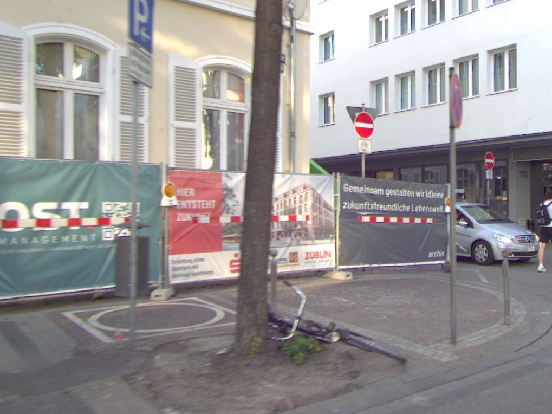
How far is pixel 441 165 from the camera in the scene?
2671 cm

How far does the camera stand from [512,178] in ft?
63.9

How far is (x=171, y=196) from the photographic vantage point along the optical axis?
850cm

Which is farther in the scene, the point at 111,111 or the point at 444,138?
the point at 444,138

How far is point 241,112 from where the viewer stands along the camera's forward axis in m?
10.7

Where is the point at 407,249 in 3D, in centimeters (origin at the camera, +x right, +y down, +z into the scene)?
(289, 89, 1159)

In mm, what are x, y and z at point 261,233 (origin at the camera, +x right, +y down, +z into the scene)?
(-131, 248, 5249)

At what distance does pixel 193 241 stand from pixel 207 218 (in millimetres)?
433

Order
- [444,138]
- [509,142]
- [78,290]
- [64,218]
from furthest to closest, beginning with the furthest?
1. [444,138]
2. [509,142]
3. [78,290]
4. [64,218]

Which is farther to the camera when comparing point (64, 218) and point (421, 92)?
point (421, 92)

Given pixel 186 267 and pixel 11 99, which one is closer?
pixel 11 99

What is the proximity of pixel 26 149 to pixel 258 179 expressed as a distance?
435cm

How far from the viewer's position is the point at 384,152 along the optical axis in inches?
906

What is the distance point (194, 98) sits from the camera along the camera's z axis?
944cm

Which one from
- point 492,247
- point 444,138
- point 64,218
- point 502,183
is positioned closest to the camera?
point 64,218

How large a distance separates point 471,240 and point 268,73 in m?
10.1

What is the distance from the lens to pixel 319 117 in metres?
28.8

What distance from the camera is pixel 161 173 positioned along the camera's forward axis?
8.50 metres

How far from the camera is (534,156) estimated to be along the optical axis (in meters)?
18.7

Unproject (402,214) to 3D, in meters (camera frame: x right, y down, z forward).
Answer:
(2.72, 0.16, 11.39)

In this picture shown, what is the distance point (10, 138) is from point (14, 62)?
1045 mm

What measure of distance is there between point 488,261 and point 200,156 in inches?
313

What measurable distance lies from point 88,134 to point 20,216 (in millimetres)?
1869
